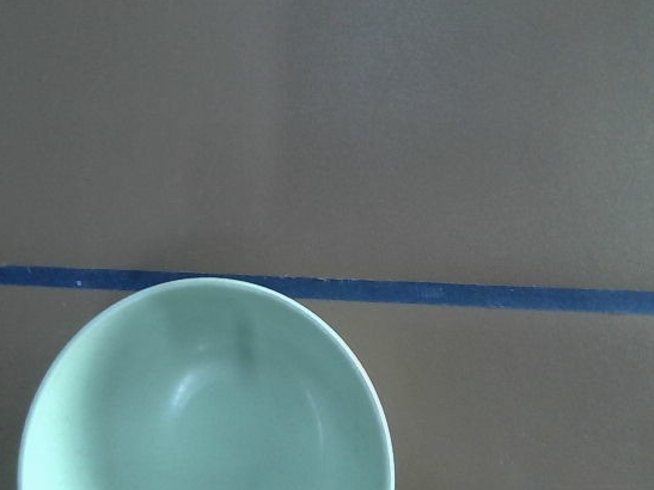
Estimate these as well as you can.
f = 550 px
Estimate the camera's range to point (218, 219).
26cm
What's the straight distance from point (572, 142) over to point (641, 344)?
9cm
Work out how far point (136, 457) is from the camera's viewpoint.
24cm
Give me the direct distance from point (182, 430) to point (218, 219).
10cm
Let me know the depth of point (182, 430).
24cm
Give me the depth of point (173, 286).
21cm
